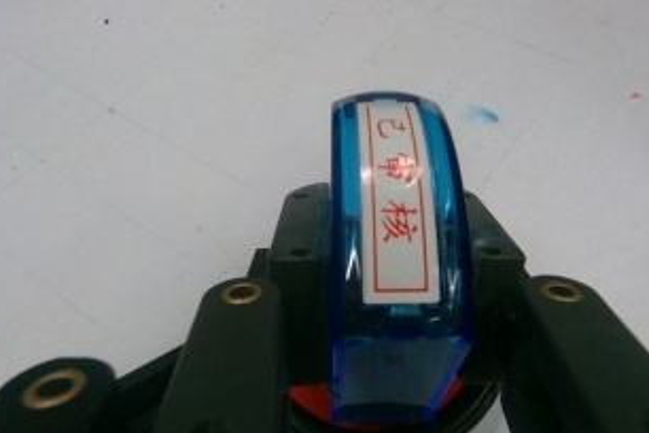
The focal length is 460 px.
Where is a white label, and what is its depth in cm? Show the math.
Position in the image: (399, 249)
Endpoints: (360, 203), (432, 202)
Size in the image = sqrt((432 - 360)^2 + (203 - 202)^2) = 72 px
Real size ≈ 1.2 cm
Distance = focal length * real size / size in the image = 460 * 1.2 / 72 = 7.7 cm
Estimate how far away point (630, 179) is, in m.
0.15
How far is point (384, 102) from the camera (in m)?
0.09
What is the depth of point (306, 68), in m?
0.18
